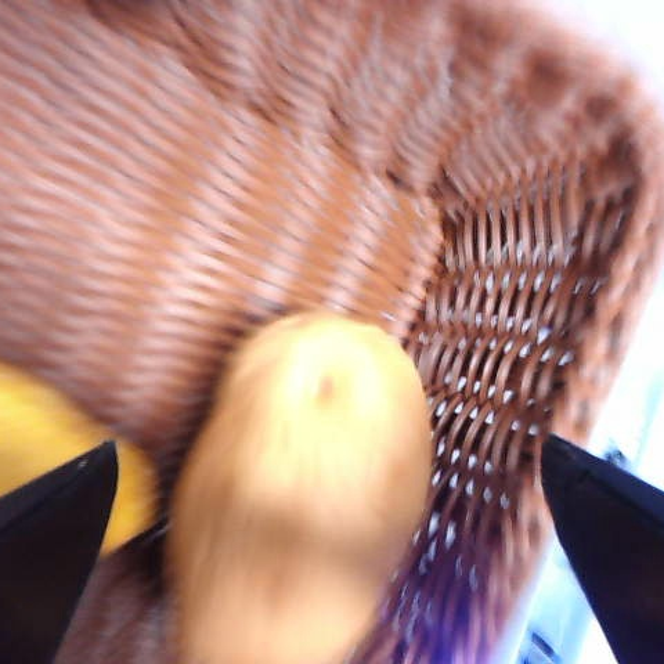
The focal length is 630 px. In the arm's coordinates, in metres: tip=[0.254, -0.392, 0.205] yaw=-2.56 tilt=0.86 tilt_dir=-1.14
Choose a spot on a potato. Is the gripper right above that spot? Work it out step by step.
Potato: pixel (300, 477)
Where the gripper would land: (299, 514)
Gap right in the image ≈ 0.000 m
Gap up in the image ≈ 0.011 m
Image right, in the arm's axes = (cos(yaw), sin(yaw)) = (cos(-2.56), sin(-2.56)) = (-0.836, -0.549)
Image up, in the arm's axes = (-sin(yaw), cos(yaw)) = (0.549, -0.836)
Move = gap right × image right + gap up × image up = 0.000 × (-0.836, -0.549) + 0.011 × (0.549, -0.836) = (0.006, -0.009) m
Goal = tip + move = (0.254, -0.392) + (0.006, -0.009) = (0.260, -0.401) m
Distance to move = √(0.006² + (-0.009)²) = 0.011 m
Lined up (within 0.02 m)? 0.011 < 0.02, so yes
